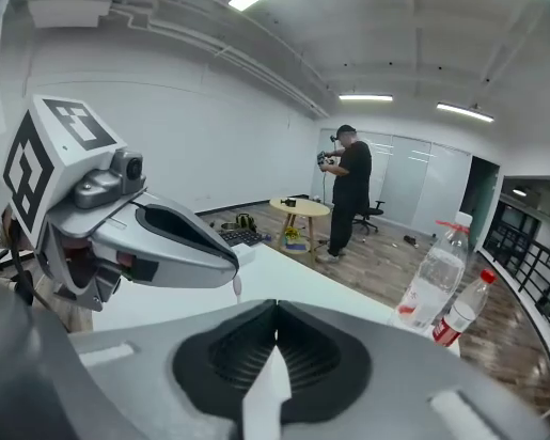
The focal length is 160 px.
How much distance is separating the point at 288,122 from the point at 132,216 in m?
4.429

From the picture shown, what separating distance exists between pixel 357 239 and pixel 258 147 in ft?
8.953

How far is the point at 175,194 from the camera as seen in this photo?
92.97 inches

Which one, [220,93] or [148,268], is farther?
[220,93]

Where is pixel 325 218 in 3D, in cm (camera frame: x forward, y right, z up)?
(343.7, 111.0, 3.7)

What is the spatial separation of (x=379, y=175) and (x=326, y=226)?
2543mm

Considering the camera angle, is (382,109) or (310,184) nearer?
(382,109)

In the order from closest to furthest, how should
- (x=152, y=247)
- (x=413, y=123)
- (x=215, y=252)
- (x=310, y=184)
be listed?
1. (x=152, y=247)
2. (x=215, y=252)
3. (x=413, y=123)
4. (x=310, y=184)

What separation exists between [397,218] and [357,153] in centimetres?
352.3

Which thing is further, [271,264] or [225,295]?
[271,264]

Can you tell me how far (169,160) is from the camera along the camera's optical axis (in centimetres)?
212.1

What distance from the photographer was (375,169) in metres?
3.941

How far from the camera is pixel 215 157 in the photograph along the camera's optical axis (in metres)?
2.681

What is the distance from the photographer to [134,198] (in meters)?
0.106

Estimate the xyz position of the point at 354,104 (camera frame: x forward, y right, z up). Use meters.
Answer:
(3.827, 2.308, 3.424)

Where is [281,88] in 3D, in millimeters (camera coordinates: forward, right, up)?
(2807, 126, 2767)

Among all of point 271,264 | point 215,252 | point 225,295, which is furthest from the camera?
point 271,264

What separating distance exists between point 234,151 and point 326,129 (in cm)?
328.5

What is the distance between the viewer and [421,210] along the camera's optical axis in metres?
3.335

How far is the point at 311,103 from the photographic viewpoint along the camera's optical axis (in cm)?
338.4

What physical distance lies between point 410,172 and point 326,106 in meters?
3.126

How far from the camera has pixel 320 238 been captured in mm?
2468

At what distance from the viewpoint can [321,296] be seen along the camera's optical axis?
1.300ft
